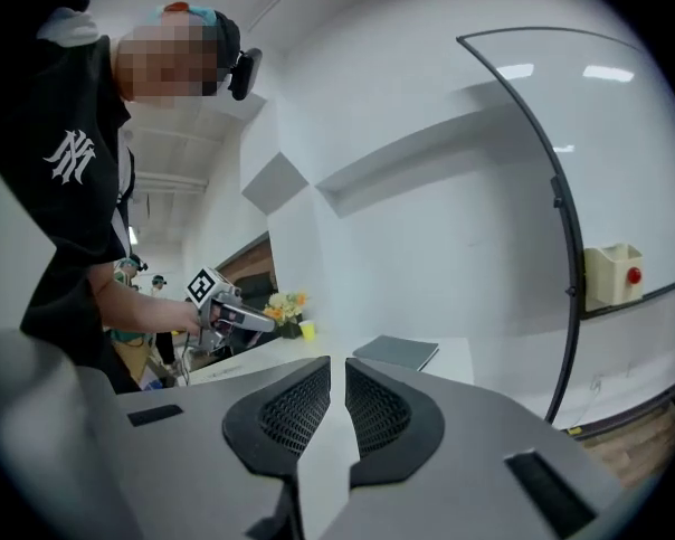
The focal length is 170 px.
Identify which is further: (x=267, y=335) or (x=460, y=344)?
(x=267, y=335)

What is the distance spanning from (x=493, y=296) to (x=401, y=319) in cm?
39.3

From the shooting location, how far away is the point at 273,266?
129.8cm

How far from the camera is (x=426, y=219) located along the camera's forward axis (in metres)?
0.631

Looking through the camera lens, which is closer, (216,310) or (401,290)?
(216,310)

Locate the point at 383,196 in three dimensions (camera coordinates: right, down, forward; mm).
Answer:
(212, -338, 723)

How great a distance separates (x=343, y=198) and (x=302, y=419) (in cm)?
89.6

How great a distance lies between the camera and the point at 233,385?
64 millimetres

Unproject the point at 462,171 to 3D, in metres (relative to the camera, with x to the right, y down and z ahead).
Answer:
(0.490, -0.388, 0.521)

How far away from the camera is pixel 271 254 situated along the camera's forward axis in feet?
4.255

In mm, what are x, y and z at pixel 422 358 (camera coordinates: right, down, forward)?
(222, 229, 380)

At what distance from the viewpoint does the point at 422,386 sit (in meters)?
0.065

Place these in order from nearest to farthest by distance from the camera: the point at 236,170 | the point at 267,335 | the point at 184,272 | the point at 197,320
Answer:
1. the point at 197,320
2. the point at 267,335
3. the point at 236,170
4. the point at 184,272

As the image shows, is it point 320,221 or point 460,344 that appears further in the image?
point 320,221

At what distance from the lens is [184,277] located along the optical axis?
3.460 meters

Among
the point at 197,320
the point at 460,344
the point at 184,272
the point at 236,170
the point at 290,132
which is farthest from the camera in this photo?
the point at 184,272

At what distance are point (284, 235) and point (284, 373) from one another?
2.878ft

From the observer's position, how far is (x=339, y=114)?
0.638m

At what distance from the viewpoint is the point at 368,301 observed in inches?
32.25

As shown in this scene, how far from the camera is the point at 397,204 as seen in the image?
692 millimetres

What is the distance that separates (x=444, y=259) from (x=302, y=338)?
0.700 m

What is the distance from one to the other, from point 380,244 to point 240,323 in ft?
2.132

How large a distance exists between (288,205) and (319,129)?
16.78 inches
